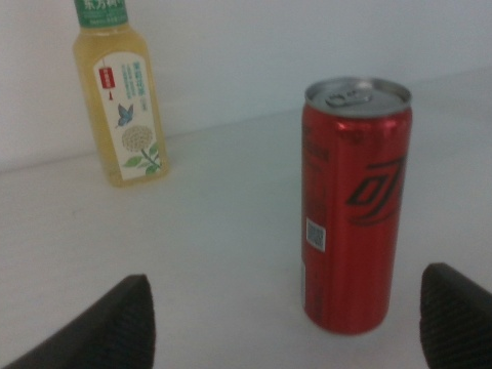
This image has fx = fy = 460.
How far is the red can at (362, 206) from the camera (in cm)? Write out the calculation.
True size: about 5.3 cm
Edge pixels: (301, 206), (400, 206)
Size in pixels = 400 - 301 = 99 px
Distance from the camera = focal length * true size / size in pixels = 460 * 5.3 / 99 = 24.6 cm
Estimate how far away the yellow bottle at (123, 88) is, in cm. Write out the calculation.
True size: about 5.9 cm
Edge pixels: (85, 96), (154, 82)
Size in pixels = sqrt((154 - 85)^2 + (96 - 82)^2) = 70 px
Distance from the camera = focal length * true size / size in pixels = 460 * 5.9 / 70 = 38.8 cm
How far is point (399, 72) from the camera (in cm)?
66.8
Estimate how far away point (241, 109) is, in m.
0.585
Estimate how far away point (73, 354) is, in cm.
8.0
